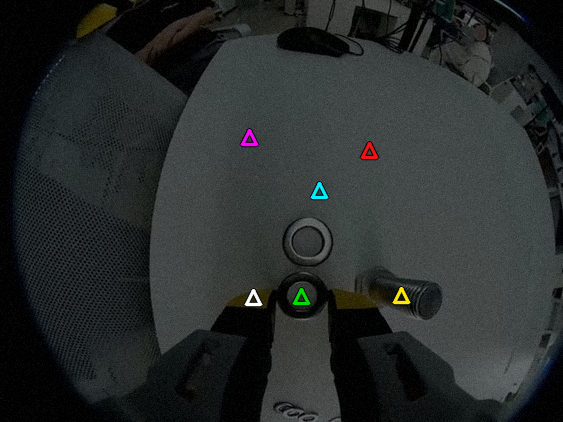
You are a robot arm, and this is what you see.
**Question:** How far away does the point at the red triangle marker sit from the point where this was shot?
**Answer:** 6.2 inches

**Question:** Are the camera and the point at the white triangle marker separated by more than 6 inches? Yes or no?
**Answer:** No

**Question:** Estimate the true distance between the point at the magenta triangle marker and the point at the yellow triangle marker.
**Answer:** 6.7 inches

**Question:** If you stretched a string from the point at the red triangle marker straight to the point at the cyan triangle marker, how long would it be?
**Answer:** 2.6 inches

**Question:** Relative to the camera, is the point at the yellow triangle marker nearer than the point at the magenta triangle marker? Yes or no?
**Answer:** Yes

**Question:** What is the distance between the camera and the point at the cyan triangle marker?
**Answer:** 5.8 inches

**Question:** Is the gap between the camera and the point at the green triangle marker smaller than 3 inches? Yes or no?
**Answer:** No

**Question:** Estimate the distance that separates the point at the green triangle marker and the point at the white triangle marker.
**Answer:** 1.7 inches

